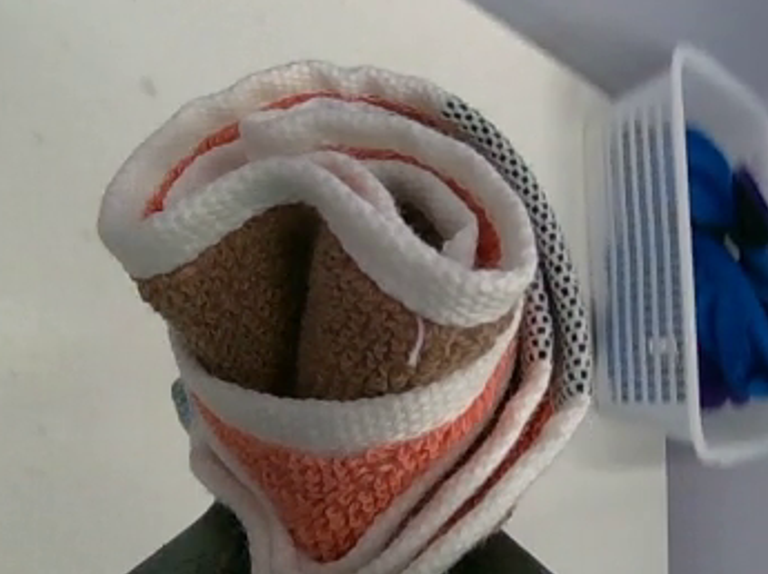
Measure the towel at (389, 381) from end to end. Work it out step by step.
Real size ≈ 5.8 cm
Edge pixels: (256, 73), (464, 553)
Apparent size = √((464 − 256)² + (553 − 73)²) = 523 px
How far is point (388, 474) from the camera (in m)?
0.089
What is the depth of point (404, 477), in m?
0.090
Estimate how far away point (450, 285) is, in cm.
8.2
